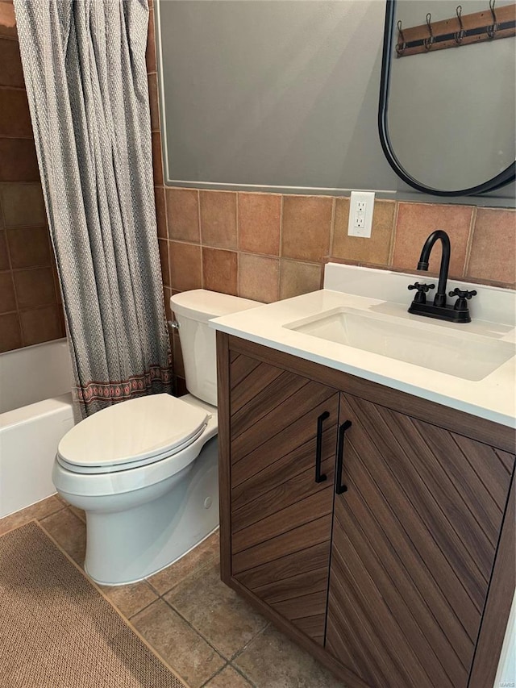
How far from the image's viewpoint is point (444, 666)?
0.96 meters

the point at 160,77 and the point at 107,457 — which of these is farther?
the point at 160,77

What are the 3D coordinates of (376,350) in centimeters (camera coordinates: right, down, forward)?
(32, 2, 130)

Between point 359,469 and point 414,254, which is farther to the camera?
point 414,254

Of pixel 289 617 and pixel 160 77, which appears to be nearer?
pixel 289 617

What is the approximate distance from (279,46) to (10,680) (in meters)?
1.91

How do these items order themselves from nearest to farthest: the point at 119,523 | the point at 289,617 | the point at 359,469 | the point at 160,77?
the point at 359,469, the point at 289,617, the point at 119,523, the point at 160,77

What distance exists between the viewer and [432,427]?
86 cm

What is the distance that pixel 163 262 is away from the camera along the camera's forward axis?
209 cm

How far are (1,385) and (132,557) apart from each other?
1.21m

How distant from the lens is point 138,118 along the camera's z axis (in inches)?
72.3

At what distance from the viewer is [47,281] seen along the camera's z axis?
2.44 metres

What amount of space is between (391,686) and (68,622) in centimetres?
91

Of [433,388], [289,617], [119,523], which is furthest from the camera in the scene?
[119,523]

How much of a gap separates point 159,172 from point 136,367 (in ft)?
2.63

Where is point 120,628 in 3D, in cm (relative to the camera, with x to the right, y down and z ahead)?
(-40, 82, 140)

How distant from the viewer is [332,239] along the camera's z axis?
4.89 feet

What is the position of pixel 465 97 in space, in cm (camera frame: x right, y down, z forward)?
(50, -59, 117)

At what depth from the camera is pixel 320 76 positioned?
1.39 metres

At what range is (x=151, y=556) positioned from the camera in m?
1.60

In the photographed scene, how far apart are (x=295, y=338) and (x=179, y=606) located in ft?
3.14

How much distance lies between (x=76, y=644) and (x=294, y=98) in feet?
5.57

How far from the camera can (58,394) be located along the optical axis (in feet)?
8.23
